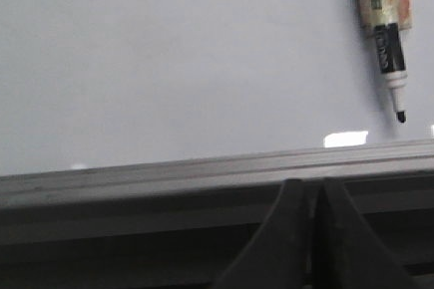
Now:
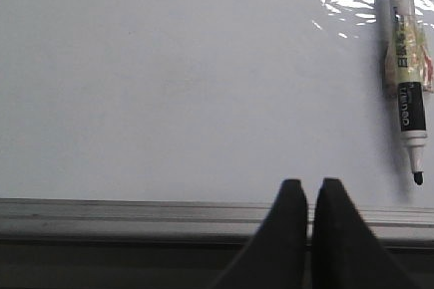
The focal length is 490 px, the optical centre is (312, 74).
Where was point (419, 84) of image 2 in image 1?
[395, 24]
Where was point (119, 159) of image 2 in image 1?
[107, 129]
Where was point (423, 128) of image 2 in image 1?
[402, 68]
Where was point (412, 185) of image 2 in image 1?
[396, 123]
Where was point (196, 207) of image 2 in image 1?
[189, 166]
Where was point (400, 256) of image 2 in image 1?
[390, 186]
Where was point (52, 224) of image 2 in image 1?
[55, 196]
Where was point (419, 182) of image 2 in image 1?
[402, 120]
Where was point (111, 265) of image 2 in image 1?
[118, 225]
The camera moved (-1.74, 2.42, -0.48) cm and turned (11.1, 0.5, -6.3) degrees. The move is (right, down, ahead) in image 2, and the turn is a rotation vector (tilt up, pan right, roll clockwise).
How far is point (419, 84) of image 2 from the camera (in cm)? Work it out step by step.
In image 1: (395, 24)
Lens distortion: small
With the camera's turn undone = (395, 24) rotated by (-11.1, -0.5, 6.3) degrees = (390, 128)
Shift in y = 128 - 84 = 44 px
Pixels from centre = 128 - 74 = 54 px
Depth = (focal length · move down - pixels from centre · move ahead) / shift = (490 · 2.42 - 54 · (-0.48)) / 44 = (1185.8 - (-25.92)) / 44 = 1211.72 / 44 = 27.5 cm
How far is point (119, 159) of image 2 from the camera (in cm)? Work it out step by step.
In image 1: (107, 129)
Lens distortion: small
With the camera's turn undone = (107, 129) rotated by (-11.1, -0.5, 6.3) degrees = (84, 204)
Shift in y = 204 - 159 = 45 px
Pixels from centre = 204 - 74 = 130 px
Depth = (focal length · move down - pixels from centre · move ahead) / shift = (490 · 2.42 - 130 · (-0.48)) / 45 = (1185.8 - (-62.4)) / 45 = 1248.2 / 45 = 27.7 cm
